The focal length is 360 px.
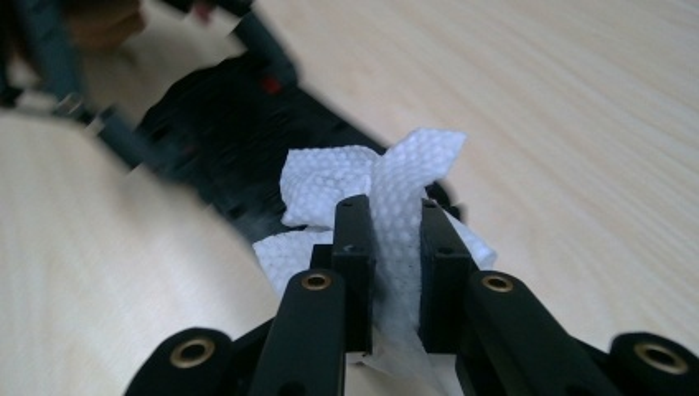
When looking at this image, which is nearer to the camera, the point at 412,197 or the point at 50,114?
the point at 412,197

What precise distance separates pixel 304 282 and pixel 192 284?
99mm

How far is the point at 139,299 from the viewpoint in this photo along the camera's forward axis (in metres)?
0.142

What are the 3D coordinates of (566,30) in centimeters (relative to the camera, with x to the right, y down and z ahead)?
(15.8, -12.2, 25.9)

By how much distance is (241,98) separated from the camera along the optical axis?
164mm

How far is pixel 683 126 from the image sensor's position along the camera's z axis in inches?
8.20

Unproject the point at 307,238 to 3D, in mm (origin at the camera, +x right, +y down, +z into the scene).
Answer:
(-11, 10, 92)

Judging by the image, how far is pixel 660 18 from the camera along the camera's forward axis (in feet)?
0.895

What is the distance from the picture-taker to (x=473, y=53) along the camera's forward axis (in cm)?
23.9

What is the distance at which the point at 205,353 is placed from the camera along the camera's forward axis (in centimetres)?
5.5

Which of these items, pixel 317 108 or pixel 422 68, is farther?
pixel 422 68

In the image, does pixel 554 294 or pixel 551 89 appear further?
pixel 551 89

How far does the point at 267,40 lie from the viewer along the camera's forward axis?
0.553 feet

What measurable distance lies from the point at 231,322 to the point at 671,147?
24.5cm

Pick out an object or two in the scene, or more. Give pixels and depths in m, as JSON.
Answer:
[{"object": "car", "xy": [223, 141], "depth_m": 0.153}, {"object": "dimpled wipe", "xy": [396, 205], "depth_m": 0.081}]

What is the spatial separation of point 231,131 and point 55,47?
0.067m

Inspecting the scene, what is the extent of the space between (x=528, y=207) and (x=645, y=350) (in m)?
0.129

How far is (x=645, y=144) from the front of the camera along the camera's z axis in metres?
0.199
